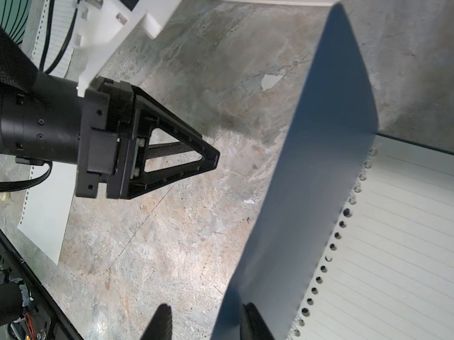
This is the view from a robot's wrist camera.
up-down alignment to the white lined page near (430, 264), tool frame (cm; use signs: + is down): 4.2
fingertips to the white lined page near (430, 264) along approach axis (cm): 7.0
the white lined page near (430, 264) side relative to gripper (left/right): right
